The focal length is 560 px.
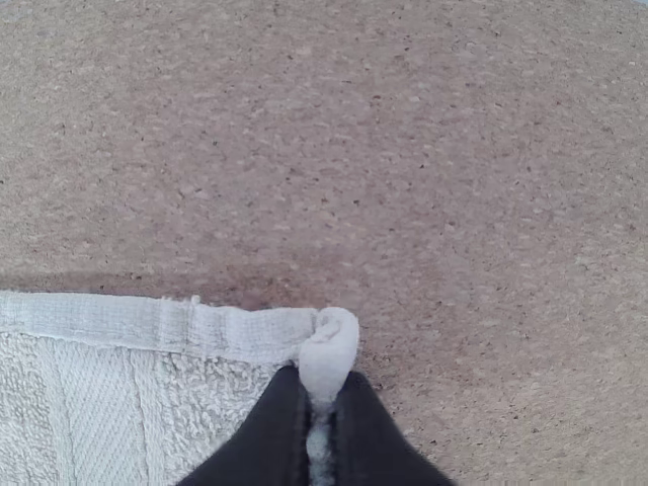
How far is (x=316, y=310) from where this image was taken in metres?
0.10

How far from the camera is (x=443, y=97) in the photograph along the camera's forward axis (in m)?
0.10

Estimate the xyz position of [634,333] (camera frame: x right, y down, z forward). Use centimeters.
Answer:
(6.8, 1.8, 10.7)

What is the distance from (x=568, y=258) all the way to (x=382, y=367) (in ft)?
0.14

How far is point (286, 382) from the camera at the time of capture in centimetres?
8.6

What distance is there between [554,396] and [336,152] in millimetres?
68

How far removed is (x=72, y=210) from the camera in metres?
0.10

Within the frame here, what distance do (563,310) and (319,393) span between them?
0.05 meters

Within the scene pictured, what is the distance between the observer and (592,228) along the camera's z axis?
0.11 m

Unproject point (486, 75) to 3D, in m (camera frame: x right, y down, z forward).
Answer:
(0.031, -0.036, 0.104)

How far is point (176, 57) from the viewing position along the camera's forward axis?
102mm

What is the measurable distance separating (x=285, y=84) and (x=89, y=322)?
2.37 inches

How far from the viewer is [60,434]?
0.337 ft

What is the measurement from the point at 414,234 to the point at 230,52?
0.05 m

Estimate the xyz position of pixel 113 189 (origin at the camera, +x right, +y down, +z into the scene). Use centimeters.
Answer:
(-4.3, -1.3, 10.3)

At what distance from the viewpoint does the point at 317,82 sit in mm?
103

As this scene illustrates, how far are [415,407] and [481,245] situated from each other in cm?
3.4

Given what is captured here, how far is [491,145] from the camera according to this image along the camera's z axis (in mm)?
104
